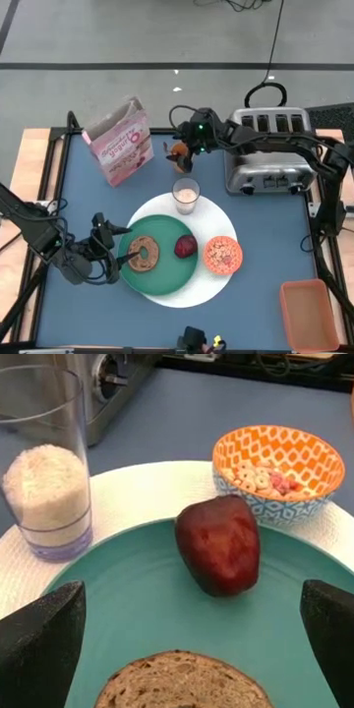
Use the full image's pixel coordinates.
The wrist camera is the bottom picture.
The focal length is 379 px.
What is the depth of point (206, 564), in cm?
26.9
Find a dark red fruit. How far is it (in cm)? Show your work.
Position in the image: (220, 544)
Opposite edges: (205, 501), (237, 594)
Span in the image = √((237 - 205)² + (594 - 501)²) = 98 px
Actual span ≈ 7.1 cm
Distance from the camera = focal length × actual span / span in the image = 379 × 7.1 / 98 = 27.5 cm
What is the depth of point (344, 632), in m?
0.09
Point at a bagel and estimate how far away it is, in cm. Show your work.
Position in the image: (188, 705)
Opposite edges: (99, 695), (266, 695)
Span in the image = 266 - 99 = 167 px
Actual span ≈ 10.0 cm
Distance from the camera = focal length × actual span / span in the image = 379 × 10.0 / 167 = 22.7 cm
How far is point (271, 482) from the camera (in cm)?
39.1
